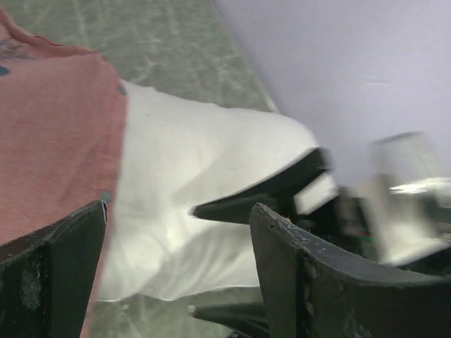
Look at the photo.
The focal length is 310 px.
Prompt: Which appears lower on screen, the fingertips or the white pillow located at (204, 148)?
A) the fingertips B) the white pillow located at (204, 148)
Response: A)

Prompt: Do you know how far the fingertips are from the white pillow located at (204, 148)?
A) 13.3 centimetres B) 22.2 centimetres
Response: B)

